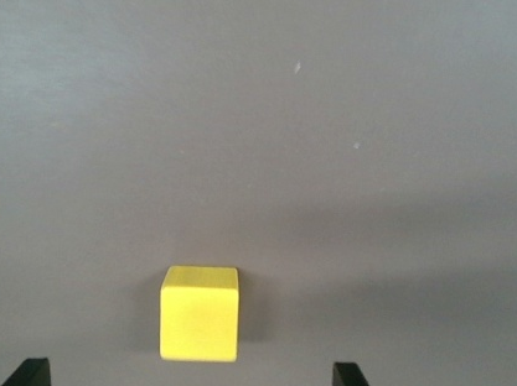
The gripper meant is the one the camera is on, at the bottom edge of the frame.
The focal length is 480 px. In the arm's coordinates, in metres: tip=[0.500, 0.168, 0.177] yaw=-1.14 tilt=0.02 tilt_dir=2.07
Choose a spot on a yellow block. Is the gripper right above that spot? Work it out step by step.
Yellow block: at (197, 293)
Where the gripper would land: (215, 253)
Offset right in the picture ≈ -0.008 m
Offset up in the picture ≈ -0.014 m
Picture right, in the arm's axes = (cos(yaw), sin(yaw)) = (cos(-1.14), sin(-1.14)) = (0.418, -0.909)
Picture up, in the arm's axes = (-sin(yaw), cos(yaw)) = (0.909, 0.418)
Move = offset right · picture right + offset up · picture up = -0.008 · (0.418, -0.909) + (-0.014) · (0.909, 0.418) = (-0.016, 0.001) m
Target = tip + move = (0.500, 0.168) + (-0.016, 0.001) = (0.484, 0.169) m
Distance to move = √((-0.016)² + 0.001²) = 0.016 m
Lined up (within 0.02 m)? 0.016 < 0.02, so yes
